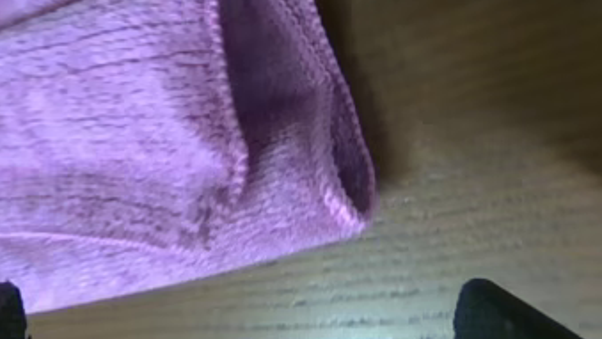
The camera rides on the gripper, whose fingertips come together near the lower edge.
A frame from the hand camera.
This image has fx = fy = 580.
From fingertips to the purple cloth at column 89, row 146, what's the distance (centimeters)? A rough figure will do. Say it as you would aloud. Ten centimetres.
